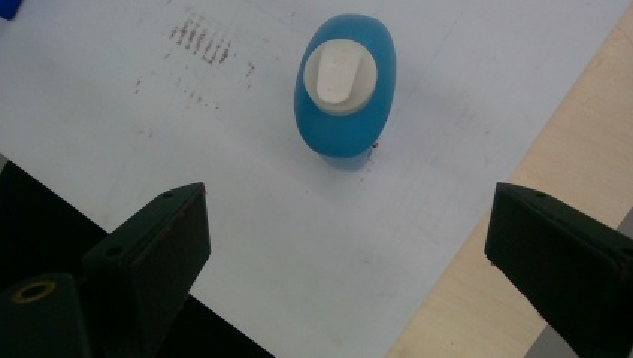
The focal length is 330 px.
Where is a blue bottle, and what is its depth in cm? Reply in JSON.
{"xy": [345, 76], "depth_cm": 13.4}
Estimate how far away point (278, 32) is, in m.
0.341
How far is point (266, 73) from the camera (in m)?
0.343
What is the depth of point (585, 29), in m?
0.301
